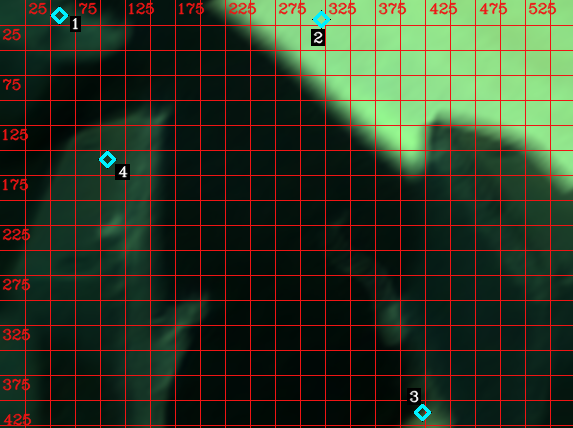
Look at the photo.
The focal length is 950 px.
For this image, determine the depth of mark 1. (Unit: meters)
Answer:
0.109m
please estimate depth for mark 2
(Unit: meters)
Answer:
0.186m
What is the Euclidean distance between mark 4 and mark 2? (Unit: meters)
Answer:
0.108m
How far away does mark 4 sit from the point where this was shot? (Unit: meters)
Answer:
0.086m
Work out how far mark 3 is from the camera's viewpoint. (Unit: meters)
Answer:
0.145m
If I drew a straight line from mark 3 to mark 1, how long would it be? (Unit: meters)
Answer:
0.079m
